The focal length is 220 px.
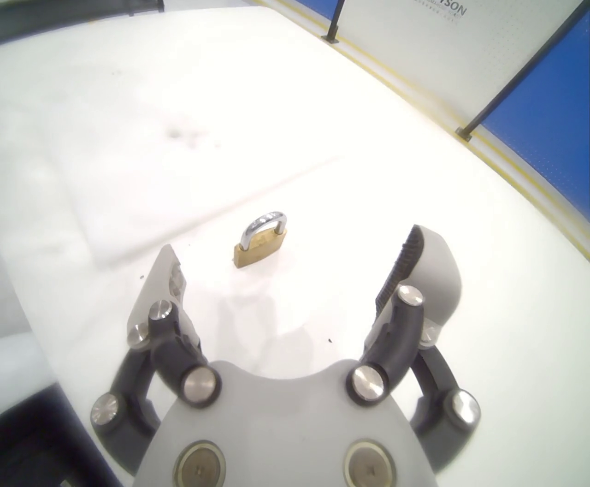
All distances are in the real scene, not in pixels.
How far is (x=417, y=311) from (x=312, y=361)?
5.10 inches

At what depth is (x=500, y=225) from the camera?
0.308 m

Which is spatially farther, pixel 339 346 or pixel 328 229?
pixel 328 229

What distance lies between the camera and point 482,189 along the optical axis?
13.31 inches

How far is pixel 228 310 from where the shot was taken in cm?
17.7

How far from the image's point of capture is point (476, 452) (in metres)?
0.163

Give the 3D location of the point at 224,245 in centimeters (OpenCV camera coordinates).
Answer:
(-5.7, 0.9, 19.9)

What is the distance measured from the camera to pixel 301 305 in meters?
0.192

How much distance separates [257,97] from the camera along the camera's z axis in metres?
0.313

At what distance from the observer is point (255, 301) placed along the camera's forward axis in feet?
0.605

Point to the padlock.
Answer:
[260,244]

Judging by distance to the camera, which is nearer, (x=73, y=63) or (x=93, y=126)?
(x=93, y=126)

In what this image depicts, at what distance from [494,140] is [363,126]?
2017mm

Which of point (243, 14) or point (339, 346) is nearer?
point (339, 346)

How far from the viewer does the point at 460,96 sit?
5.262 feet

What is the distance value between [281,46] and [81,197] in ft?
1.417

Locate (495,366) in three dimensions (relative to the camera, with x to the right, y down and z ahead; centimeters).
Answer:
(20.7, 13.0, 20.3)

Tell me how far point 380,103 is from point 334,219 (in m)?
0.292
